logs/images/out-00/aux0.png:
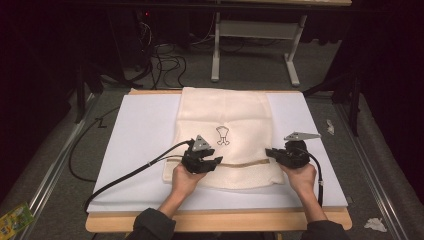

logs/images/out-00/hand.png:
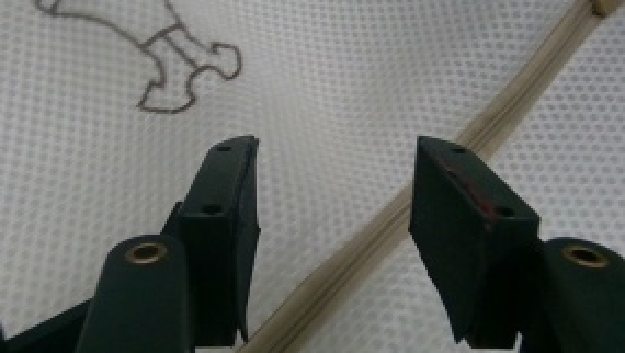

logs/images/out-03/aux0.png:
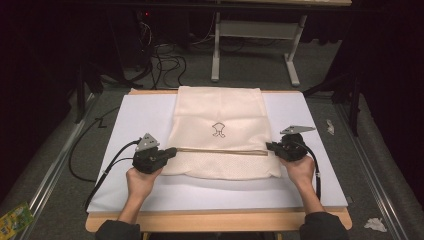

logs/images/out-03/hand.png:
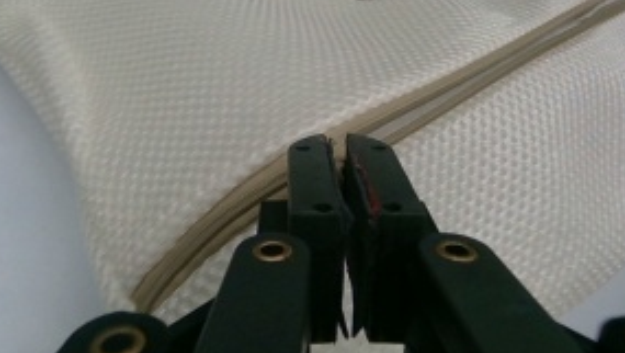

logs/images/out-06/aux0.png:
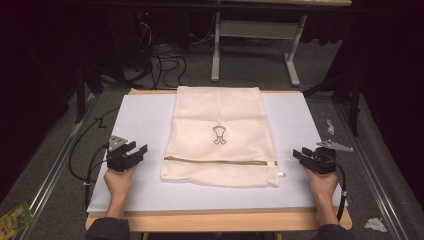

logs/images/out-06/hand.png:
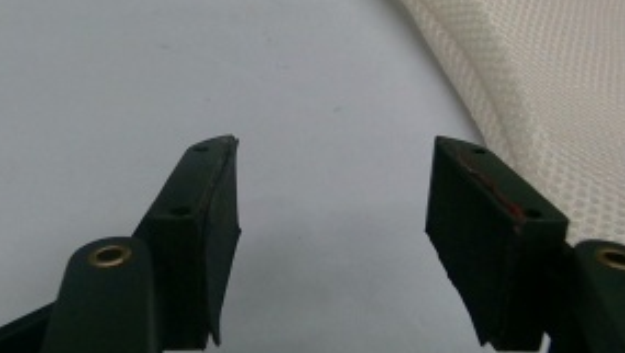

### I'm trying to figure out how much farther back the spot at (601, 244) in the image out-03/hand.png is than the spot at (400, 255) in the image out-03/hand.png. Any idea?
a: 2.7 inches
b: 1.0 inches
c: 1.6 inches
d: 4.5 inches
d

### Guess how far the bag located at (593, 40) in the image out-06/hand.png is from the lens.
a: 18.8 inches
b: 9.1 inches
b

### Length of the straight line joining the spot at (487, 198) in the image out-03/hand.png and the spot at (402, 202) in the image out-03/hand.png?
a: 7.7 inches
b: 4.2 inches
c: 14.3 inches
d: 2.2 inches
b

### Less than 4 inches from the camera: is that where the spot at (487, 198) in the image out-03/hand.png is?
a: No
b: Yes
a

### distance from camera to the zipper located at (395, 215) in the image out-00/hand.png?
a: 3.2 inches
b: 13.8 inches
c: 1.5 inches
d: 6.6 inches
d

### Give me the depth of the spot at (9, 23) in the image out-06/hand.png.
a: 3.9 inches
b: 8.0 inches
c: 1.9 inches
b

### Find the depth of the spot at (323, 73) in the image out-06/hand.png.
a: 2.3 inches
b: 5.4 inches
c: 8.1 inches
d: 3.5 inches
c

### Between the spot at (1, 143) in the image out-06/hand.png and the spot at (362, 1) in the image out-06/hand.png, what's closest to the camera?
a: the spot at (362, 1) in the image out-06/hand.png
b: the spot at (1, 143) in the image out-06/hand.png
b

